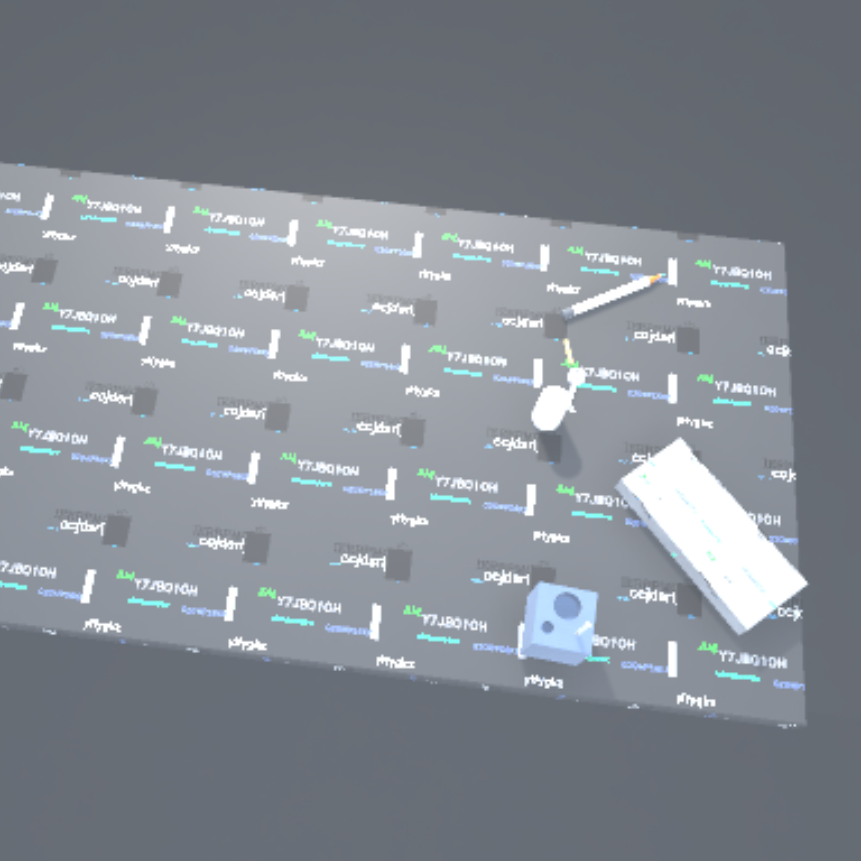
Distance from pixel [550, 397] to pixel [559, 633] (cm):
25.7
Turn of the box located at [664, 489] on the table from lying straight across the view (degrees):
54
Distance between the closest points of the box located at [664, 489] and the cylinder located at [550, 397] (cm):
9.2
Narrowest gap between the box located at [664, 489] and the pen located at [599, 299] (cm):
18.7
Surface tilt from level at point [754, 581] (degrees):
0
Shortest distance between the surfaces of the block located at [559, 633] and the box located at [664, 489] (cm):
11.4
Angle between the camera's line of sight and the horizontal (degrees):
68
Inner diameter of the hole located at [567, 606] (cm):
2.7
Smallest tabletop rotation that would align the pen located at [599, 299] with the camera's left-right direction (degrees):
25
